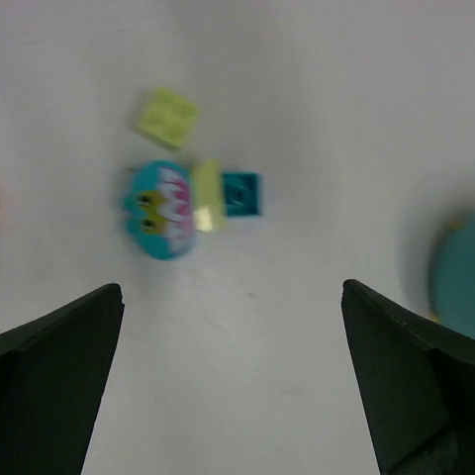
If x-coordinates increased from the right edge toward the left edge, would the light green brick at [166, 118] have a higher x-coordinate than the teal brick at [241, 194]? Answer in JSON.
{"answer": "yes"}
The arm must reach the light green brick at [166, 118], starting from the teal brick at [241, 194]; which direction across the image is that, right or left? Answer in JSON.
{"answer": "left"}
